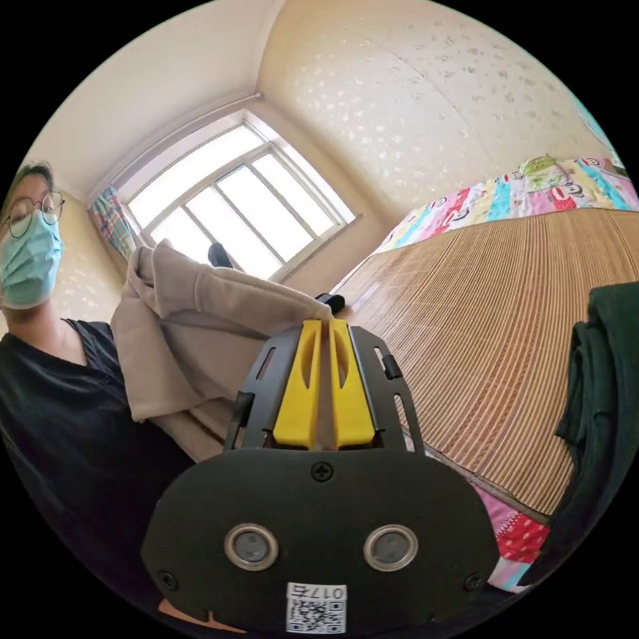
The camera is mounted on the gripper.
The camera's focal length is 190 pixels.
depth excess of point (265, 252) over point (443, 418) (meters):
1.82
dist point (323, 187) to point (443, 418) (meters):
2.66
depth of point (435, 434) (meters):
0.28
point (275, 257) distance from lens (meters):
2.13
